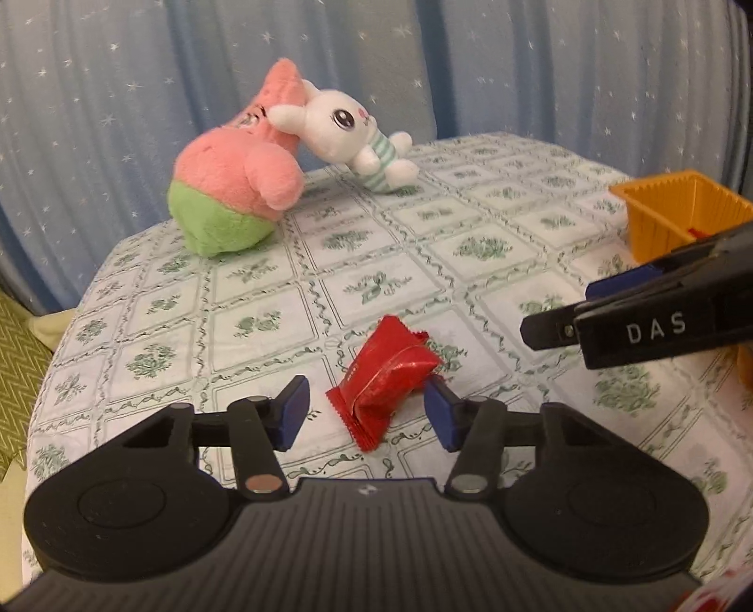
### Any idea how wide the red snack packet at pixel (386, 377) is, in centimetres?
~3.4cm

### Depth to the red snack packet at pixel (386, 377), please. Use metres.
~0.175m

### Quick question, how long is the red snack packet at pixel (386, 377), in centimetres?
~6.6cm

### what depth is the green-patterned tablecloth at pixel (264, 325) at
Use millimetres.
~267mm

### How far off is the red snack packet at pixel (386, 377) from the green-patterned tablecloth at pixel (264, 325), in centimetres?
~13.0cm

